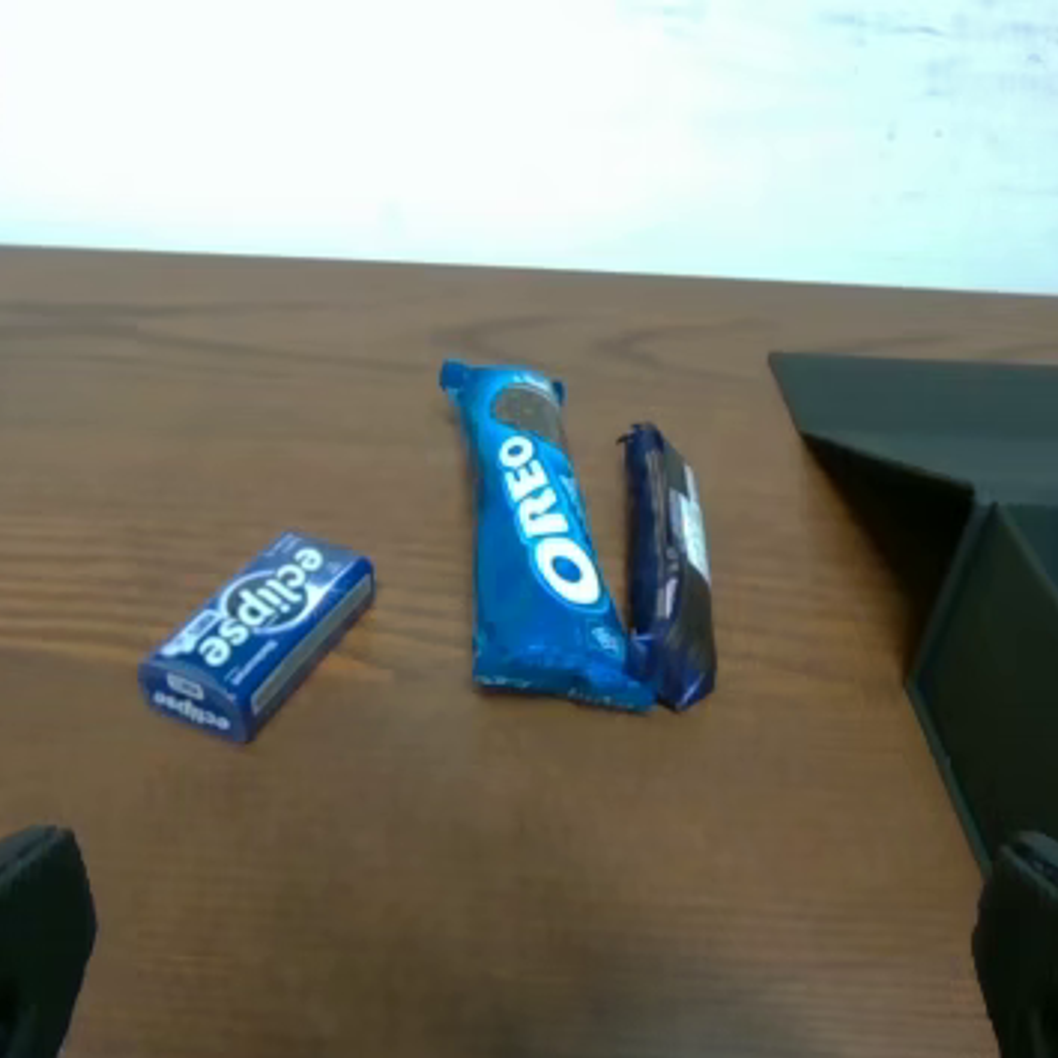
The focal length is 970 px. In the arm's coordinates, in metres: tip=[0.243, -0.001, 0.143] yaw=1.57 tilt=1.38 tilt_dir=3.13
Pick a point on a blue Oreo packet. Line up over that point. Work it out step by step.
Blue Oreo packet: at (551, 641)
Going straight down, the gripper lands: below the image
Gap right in the image ≈ 0.014 m
Gap up in the image ≈ 0.165 m
Image right, in the arm's axes = (cos(yaw), sin(yaw)) = (cos(1.57), sin(1.57)) = (0.001, 1.000)
Image up, in the arm's axes = (-sin(yaw), cos(yaw)) = (-1.000, 0.001)
Move = gap right × image right + gap up × image up = 0.014 × (0.001, 1.000) + 0.165 × (-1.000, 0.001) = (-0.165, 0.014) m
Target = tip + move = (0.243, -0.001) + (-0.165, 0.014) = (0.078, 0.013) m
Distance to move = √((-0.165)² + 0.014²) = 0.166 m
Lined up before the move (within 0.02 m)? 0.166 ≥ 0.02, so no
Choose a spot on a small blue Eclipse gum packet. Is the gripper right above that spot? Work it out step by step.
Small blue Eclipse gum packet: at (231, 661)
Going straight down, the gripper lands: below the image
Gap right in the image ≈ -0.083 m
Gap up in the image ≈ 0.158 m
Image right, in the arm's axes = (cos(yaw), sin(yaw)) = (cos(1.57), sin(1.57)) = (0.001, 1.000)
Image up, in the arm's axes = (-sin(yaw), cos(yaw)) = (-1.000, 0.001)
Move = gap right × image right + gap up × image up = -0.083 × (0.001, 1.000) + 0.158 × (-1.000, 0.001) = (-0.158, -0.083) m
Target = tip + move = (0.243, -0.001) + (-0.158, -0.083) = (0.085, -0.084) m
Distance to move = √((-0.158)² + (-0.083)²) = 0.178 m
Lined up (within 0.02 m)? 0.178 ≥ 0.02, so no
